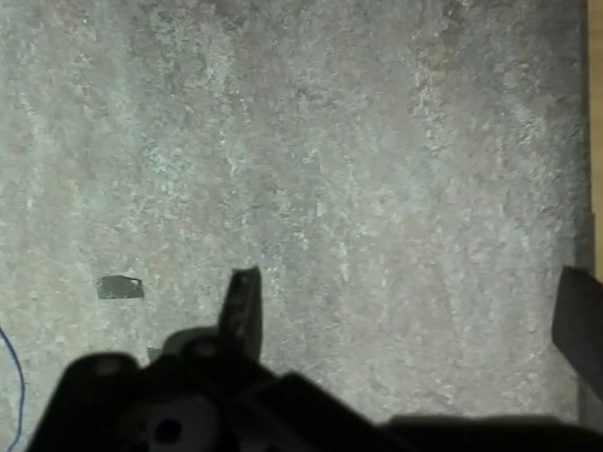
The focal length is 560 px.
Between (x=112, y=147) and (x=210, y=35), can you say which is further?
(x=112, y=147)

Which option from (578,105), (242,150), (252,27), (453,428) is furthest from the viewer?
(242,150)

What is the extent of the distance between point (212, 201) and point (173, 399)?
92.1 cm

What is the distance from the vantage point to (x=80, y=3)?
95.2 cm

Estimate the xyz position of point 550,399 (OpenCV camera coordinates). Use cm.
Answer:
(44.5, 31.1, 100.9)

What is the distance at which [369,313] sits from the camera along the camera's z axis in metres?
1.024

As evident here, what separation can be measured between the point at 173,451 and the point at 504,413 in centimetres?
104.6

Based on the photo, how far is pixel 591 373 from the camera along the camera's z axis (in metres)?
0.142

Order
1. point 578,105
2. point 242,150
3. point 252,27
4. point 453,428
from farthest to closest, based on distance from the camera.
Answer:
1. point 242,150
2. point 252,27
3. point 578,105
4. point 453,428

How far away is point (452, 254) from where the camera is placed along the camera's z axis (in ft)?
3.146

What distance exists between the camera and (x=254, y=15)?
0.901m

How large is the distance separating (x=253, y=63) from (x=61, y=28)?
34.9 cm

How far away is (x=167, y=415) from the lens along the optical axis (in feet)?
0.371

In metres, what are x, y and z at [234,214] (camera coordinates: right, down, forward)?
(-0.122, -0.021, 1.018)

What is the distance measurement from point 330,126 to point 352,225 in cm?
17.5

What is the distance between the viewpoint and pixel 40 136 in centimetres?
104.9

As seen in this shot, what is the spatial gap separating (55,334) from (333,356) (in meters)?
0.594

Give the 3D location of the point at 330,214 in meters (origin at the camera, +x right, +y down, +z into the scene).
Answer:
(0.050, -0.020, 0.981)

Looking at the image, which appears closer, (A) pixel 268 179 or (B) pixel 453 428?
(B) pixel 453 428

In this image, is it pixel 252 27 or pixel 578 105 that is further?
pixel 252 27

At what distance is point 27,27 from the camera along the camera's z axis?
0.985 m

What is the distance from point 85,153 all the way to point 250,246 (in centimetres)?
35.3

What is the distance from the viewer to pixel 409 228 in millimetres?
960
